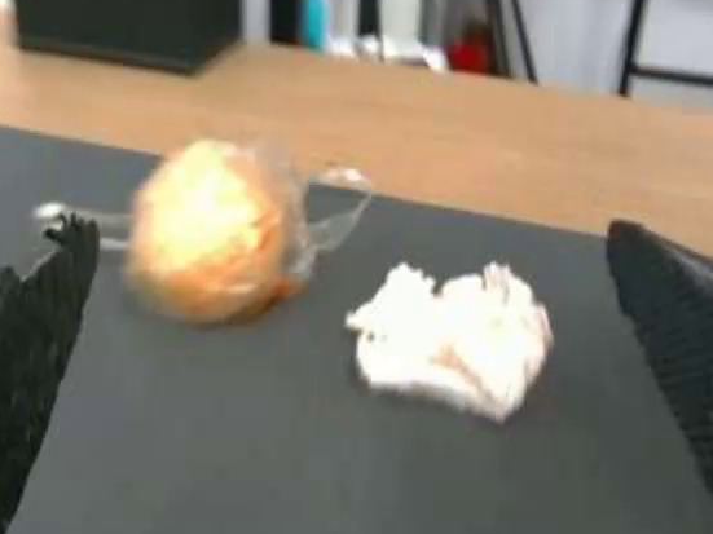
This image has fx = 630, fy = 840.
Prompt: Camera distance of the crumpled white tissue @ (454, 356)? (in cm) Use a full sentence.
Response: The distance from the camera to the crumpled white tissue @ (454, 356) is 26.6 centimeters.

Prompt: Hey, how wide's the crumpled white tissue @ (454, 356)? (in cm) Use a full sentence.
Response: The physical width of the crumpled white tissue @ (454, 356) comes out to 5.9 centimeters.

